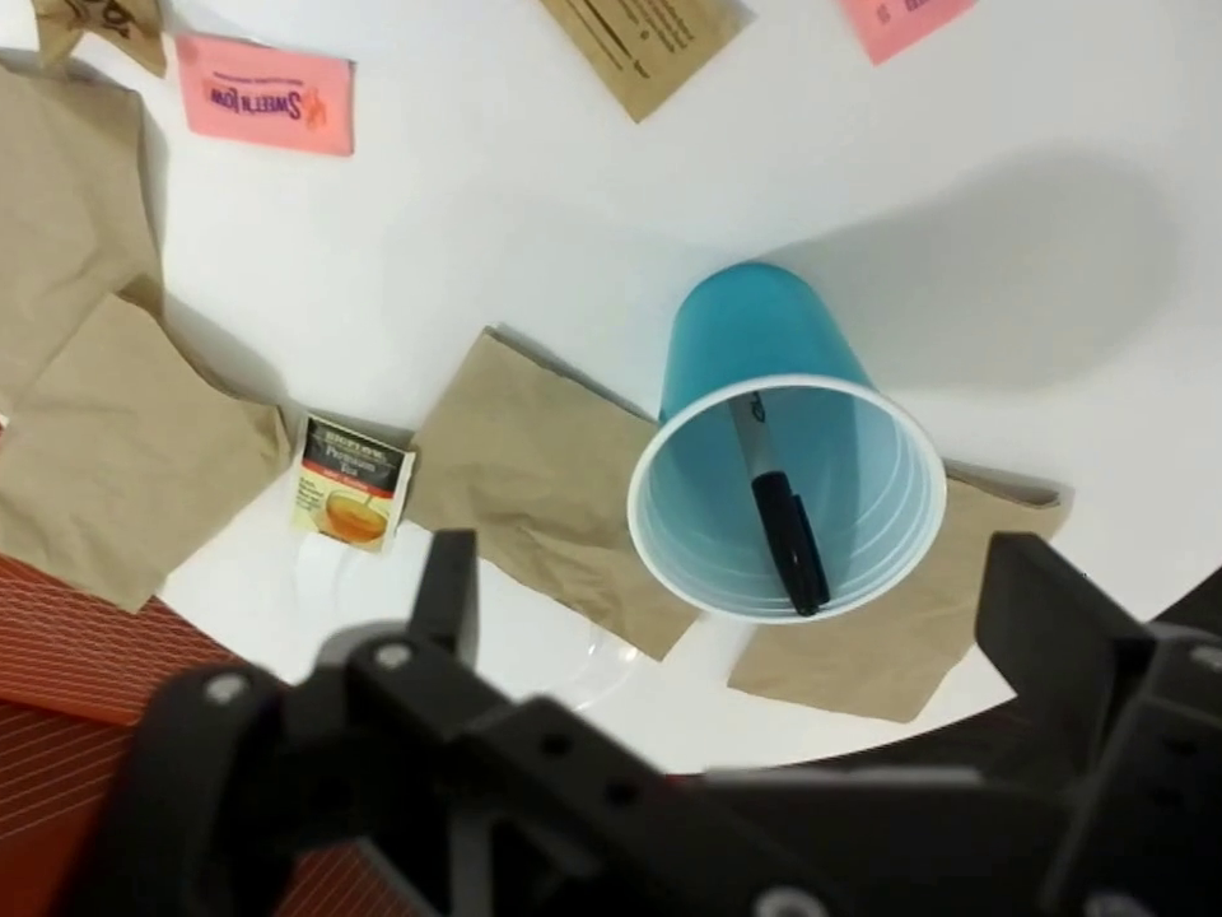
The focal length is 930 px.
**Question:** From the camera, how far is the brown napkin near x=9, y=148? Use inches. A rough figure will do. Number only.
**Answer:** 14

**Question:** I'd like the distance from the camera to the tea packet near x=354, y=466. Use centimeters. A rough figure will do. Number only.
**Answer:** 42

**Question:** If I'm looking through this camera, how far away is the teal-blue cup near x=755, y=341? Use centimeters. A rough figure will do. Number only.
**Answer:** 30

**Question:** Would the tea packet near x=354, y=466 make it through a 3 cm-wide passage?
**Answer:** No.

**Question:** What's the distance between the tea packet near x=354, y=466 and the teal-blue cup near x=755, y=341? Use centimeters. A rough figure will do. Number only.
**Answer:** 20

